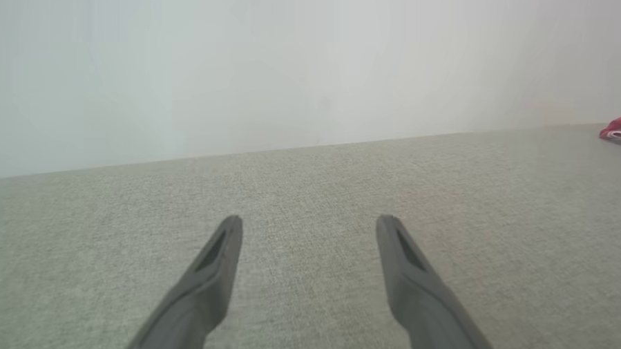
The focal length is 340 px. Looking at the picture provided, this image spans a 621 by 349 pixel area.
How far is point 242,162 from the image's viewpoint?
0.278 metres

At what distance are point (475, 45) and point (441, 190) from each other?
1.322 ft

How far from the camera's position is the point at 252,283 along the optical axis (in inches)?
5.72

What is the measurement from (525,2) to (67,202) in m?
0.644

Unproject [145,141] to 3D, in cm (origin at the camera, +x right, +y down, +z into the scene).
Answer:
(-21.6, -4.3, 44.4)

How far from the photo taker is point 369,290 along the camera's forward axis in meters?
0.144

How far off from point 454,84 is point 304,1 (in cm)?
27.2

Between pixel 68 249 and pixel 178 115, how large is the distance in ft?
1.014

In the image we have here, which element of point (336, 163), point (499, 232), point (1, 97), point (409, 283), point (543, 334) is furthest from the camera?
point (1, 97)

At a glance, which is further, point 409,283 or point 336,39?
point 336,39

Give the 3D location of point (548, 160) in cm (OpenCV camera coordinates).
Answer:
(21.1, -1.2, 30.0)

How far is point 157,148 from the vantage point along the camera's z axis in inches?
17.80

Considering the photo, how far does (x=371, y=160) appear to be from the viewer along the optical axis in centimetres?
29.1

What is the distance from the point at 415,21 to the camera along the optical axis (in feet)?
1.620

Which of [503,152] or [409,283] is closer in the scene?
[409,283]

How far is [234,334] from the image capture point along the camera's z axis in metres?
0.120

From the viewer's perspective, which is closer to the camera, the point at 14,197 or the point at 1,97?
the point at 14,197

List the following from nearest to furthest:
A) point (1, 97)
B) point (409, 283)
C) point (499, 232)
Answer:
1. point (409, 283)
2. point (499, 232)
3. point (1, 97)

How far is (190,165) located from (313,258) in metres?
0.158

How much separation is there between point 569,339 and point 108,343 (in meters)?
0.178

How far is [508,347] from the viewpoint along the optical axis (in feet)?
0.394

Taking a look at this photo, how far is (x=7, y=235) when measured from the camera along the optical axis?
0.174 meters

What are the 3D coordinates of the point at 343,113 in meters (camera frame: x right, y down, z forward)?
(0.050, -0.089, 0.517)
